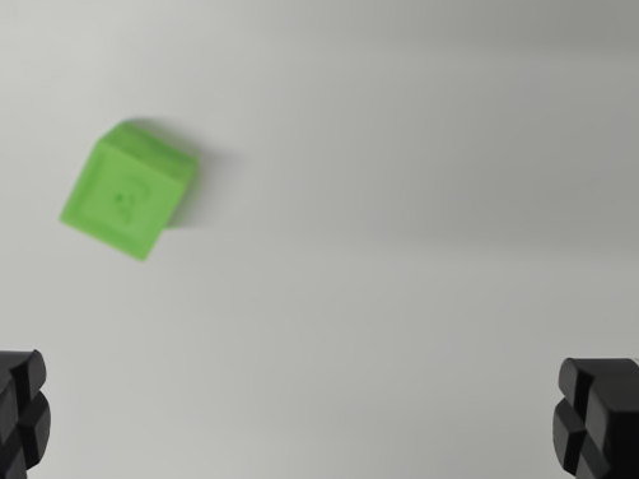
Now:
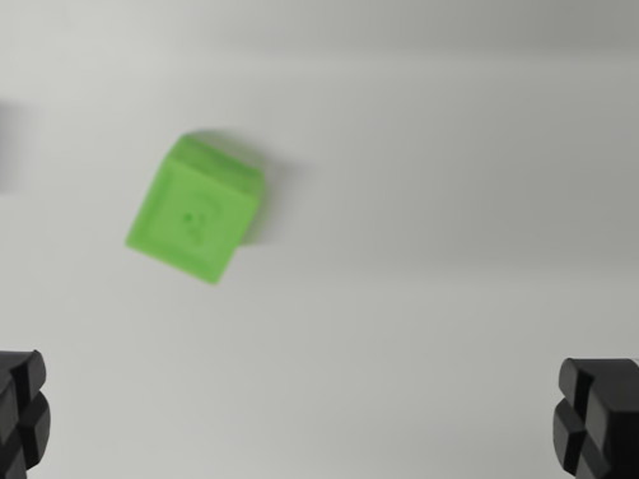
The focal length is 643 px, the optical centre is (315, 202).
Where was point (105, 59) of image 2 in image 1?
[50, 48]
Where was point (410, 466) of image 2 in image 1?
[331, 440]
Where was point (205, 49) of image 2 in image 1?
[144, 43]
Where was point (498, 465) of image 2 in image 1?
[412, 442]
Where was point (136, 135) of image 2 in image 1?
[79, 120]
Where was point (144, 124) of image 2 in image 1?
[86, 110]
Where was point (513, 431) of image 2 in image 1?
[427, 410]
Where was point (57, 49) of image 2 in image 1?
[6, 37]
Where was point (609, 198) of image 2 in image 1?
[514, 197]
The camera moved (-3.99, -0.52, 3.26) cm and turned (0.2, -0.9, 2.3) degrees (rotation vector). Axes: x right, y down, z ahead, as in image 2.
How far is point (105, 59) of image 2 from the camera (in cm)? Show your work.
Same point in image 1: (50, 48)
Lens distortion: small
With the camera's turn undone = (50, 48) rotated by (-0.2, 0.9, -2.3) degrees = (56, 62)
Shift in x = 56 − 105 = -49 px
Pixels from centre = 56 − 315 = -259 px
Depth = (focal length × move right − pixels from centre × move ahead) ÷ shift = (643 × (-3.99) − (-259) × 3.26) ÷ (-49) = (-2565.57 − (-844.34)) ÷ (-49) = -1721.23 ÷ (-49) = 35.1 cm
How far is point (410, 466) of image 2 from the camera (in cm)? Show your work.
Same point in image 1: (331, 440)
Lens distortion: small
With the camera's turn undone = (331, 440) rotated by (-0.2, 0.9, -2.3) degrees = (351, 442)
Shift in x = 351 − 410 = -59 px
Pixels from centre = 351 − 315 = 36 px
Depth = (focal length × move right − pixels from centre × move ahead) ÷ shift = (643 × (-3.99) − 36 × 3.26) ÷ (-59) = (-2565.57 − 117.36) ÷ (-59) = -2682.93 ÷ (-59) = 45.5 cm
